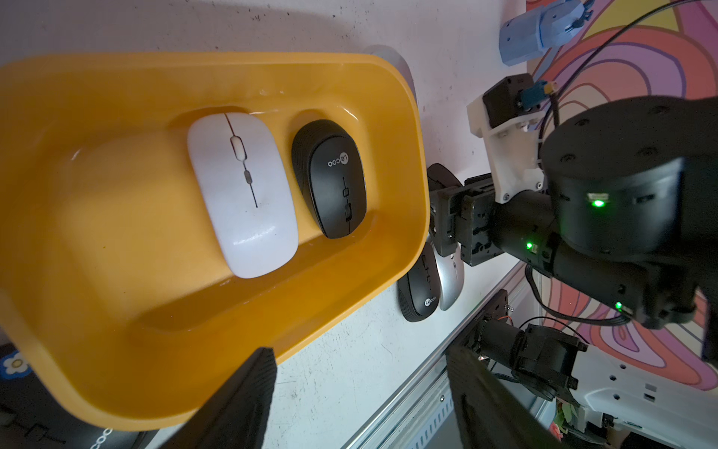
The span of the black mouse at pixel (325, 153) from edge to edge is 57 mm.
The black mouse at pixel (325, 153) lies at roughly 199 mm from the camera.
